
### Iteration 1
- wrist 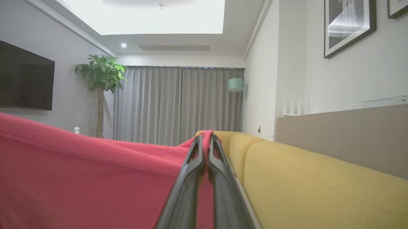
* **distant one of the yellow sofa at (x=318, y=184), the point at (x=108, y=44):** point at (x=108, y=44)
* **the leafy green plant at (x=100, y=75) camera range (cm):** 270

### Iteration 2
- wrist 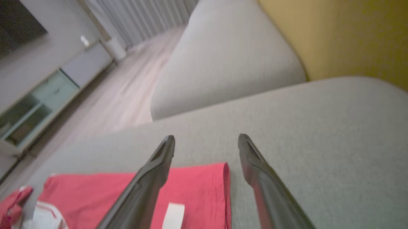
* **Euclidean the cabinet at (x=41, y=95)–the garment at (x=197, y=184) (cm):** 234
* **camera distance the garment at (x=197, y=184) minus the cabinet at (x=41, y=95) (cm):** -143
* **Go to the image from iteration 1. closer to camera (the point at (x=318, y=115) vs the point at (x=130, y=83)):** point at (x=318, y=115)
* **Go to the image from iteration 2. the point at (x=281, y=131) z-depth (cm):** 27

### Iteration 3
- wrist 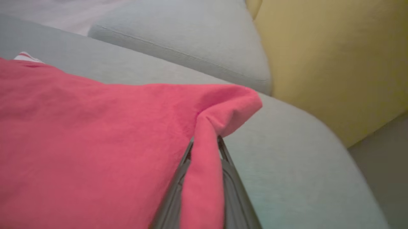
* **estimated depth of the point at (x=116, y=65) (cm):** 22
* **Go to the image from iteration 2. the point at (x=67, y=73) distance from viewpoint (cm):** 195
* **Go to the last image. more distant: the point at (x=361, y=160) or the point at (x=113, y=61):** point at (x=361, y=160)
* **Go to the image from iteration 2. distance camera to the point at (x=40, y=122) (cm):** 168
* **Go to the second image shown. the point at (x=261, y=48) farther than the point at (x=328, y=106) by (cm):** 26
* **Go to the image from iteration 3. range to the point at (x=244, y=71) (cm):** 42
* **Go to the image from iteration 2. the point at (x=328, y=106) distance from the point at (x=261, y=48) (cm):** 35
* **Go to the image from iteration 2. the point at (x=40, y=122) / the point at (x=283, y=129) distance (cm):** 242
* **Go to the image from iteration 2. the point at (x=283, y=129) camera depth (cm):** 27
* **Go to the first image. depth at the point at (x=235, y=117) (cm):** 342
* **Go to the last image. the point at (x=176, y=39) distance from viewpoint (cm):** 41
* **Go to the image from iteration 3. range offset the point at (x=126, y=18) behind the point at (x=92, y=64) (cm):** 22
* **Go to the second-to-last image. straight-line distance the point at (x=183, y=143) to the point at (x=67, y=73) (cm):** 245
